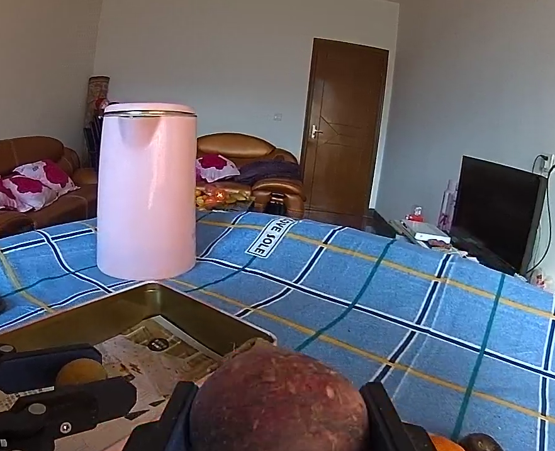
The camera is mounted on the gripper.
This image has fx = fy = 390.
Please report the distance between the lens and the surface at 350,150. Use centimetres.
About 448.1 centimetres.
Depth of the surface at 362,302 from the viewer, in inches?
16.8 inches.
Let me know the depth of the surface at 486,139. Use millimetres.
Close to 2108 millimetres.
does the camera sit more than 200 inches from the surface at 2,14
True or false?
False
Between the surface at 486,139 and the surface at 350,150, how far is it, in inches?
I get 95.7 inches.
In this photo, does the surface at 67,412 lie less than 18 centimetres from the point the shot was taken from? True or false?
True
